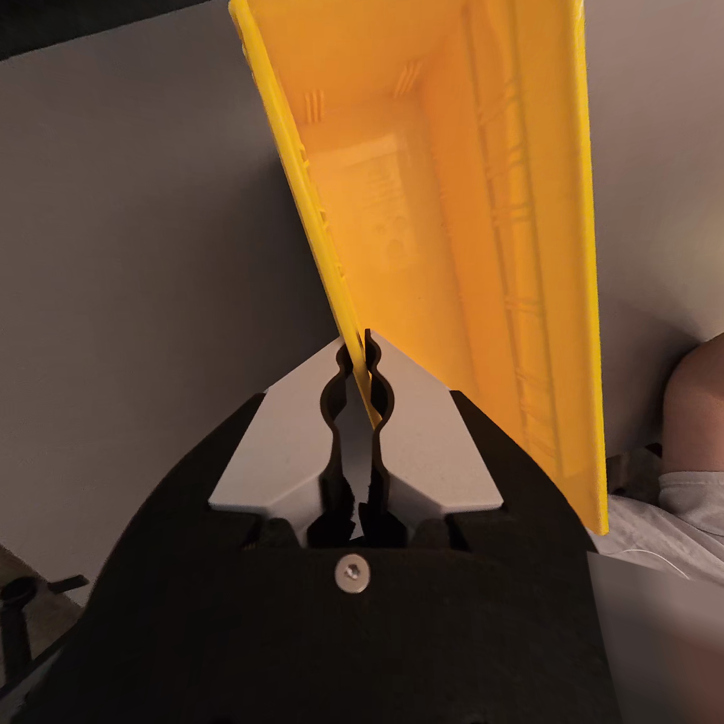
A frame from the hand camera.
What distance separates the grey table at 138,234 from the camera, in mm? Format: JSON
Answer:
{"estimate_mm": 259}
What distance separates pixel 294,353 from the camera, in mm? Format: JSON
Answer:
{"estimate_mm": 323}
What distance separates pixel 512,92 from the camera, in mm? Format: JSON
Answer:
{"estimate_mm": 125}
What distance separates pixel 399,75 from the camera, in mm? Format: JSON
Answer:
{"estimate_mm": 166}
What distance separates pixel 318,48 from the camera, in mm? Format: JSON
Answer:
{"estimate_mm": 132}
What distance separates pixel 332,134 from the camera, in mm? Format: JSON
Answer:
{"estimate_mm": 183}
